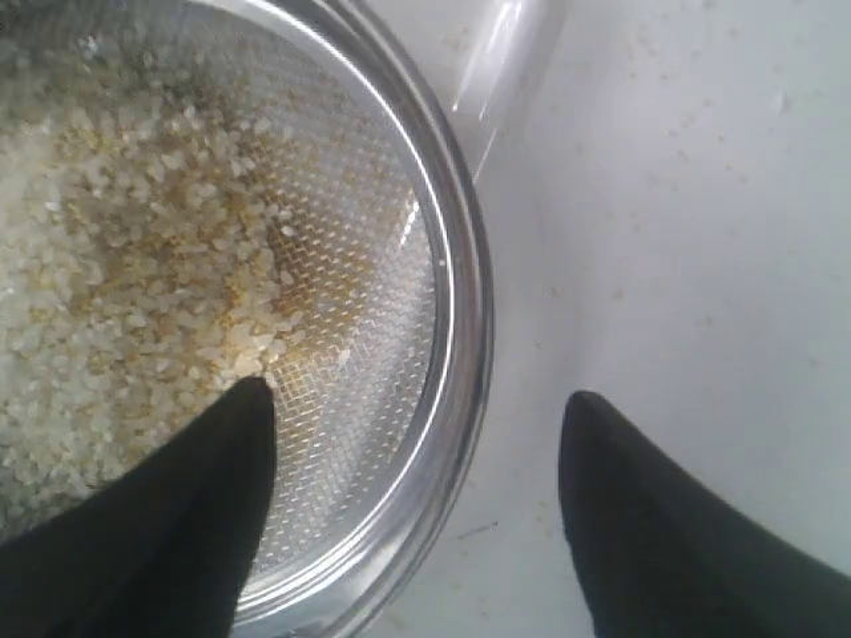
Q1. Work out how far the gripper fingertips are from the sieve. Use cm. Leave out the unit.
A1. 8.7

